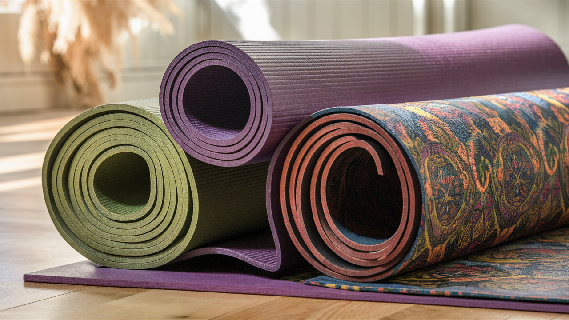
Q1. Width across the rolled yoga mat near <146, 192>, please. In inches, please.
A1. It's about 5.2 in across.

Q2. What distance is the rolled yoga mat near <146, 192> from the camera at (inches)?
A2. 33.7 in from the camera.

